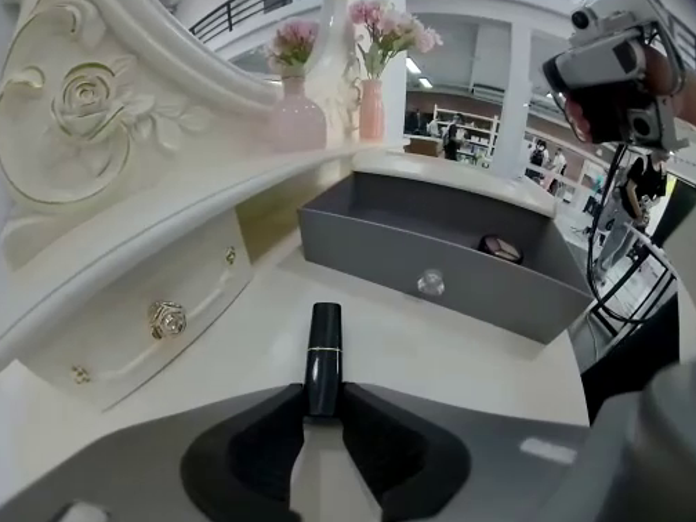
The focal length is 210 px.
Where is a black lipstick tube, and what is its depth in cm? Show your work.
Pixel: (323, 345)
Edge pixels: (307, 360), (341, 360)
Span in pixels = 341 - 307 = 34 px
Real span: about 2.0 cm
Distance from the camera = focal length * real span / span in pixels = 210 * 2.0 / 34 = 12.4 cm
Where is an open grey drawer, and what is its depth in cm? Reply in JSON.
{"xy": [427, 263], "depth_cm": 14.0}
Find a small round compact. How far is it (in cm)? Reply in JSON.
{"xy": [499, 249], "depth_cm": 17.4}
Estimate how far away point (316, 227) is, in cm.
17.3
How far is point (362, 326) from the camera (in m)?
0.15
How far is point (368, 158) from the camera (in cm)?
25.3
